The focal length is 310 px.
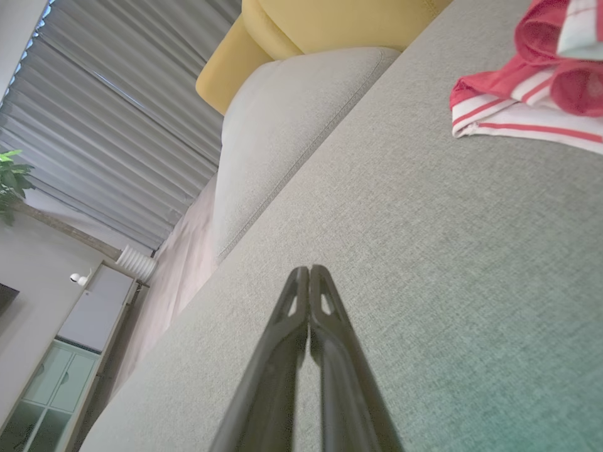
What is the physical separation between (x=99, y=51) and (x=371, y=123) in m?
3.74

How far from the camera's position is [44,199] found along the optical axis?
3.34 meters

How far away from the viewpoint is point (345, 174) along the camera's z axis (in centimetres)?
28.5

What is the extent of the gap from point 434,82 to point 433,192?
0.13 meters

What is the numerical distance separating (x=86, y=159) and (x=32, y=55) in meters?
1.02

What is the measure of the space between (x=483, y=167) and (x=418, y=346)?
0.10 meters

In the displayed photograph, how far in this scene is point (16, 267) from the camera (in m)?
2.51

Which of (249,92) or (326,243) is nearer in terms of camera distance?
(326,243)

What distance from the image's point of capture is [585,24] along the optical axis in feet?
0.35

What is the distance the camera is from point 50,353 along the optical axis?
1.92m

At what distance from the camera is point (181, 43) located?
125.00 inches

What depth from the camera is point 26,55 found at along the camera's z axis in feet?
9.61

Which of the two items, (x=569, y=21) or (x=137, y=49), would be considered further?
(x=137, y=49)

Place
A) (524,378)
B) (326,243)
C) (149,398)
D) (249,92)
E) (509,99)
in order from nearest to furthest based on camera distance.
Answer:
(524,378) < (509,99) < (326,243) < (149,398) < (249,92)

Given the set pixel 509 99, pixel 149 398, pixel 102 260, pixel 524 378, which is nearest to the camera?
pixel 524 378

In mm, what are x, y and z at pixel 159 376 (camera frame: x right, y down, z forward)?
(-169, 180, 355)

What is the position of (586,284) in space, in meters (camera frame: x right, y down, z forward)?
(0.105, 0.021, 0.108)

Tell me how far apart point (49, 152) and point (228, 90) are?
2.18 metres

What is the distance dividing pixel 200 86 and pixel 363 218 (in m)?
2.81

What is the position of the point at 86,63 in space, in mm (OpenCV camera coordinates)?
(-2072, -1565, 3062)

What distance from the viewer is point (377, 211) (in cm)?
21.6

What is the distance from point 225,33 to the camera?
10.532 feet
